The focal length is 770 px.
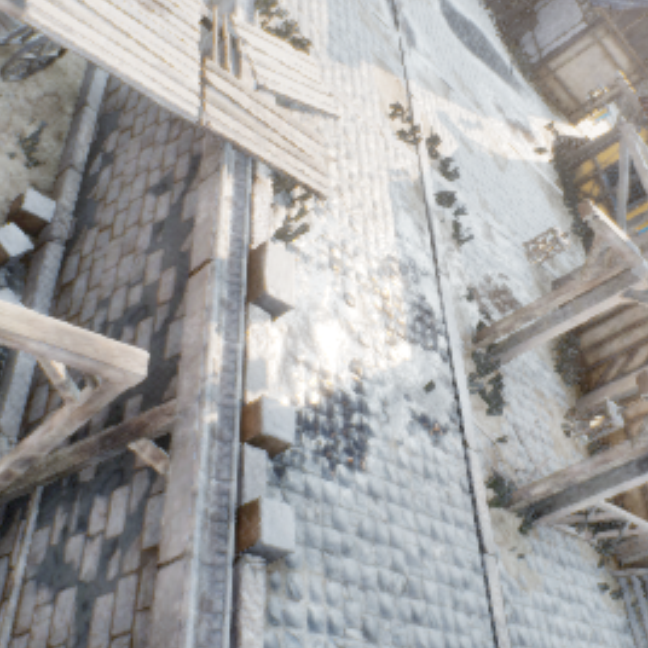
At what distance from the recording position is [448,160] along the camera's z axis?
1459 cm

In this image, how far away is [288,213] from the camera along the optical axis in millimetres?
9854

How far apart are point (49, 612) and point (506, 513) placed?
5.64 metres

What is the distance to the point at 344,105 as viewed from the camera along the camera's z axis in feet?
41.7

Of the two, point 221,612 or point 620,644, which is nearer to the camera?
point 221,612

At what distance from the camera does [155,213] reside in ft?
33.7

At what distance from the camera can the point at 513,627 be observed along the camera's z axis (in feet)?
31.2

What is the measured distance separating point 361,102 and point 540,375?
19.0ft

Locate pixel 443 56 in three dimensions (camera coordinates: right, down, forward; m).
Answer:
(2.94, -6.52, 18.02)

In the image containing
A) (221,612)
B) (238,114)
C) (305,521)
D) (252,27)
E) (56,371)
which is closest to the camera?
(221,612)

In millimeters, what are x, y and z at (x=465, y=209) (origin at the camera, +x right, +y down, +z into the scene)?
(2668, -2163, 13965)

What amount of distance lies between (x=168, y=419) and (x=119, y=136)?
5.72 m

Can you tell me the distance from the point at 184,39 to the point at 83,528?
5.61 meters

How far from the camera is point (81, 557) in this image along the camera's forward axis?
26.0ft

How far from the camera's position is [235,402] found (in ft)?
25.5

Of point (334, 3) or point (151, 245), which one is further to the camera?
point (334, 3)

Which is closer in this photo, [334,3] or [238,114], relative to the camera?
[238,114]

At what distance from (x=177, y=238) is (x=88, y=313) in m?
1.42

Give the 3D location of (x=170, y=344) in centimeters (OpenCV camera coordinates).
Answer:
(-155, 17, 872)

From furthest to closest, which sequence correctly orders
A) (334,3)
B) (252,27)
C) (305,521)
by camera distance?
(334,3), (252,27), (305,521)

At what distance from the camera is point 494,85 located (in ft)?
66.4

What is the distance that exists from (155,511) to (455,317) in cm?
605

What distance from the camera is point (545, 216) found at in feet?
59.5
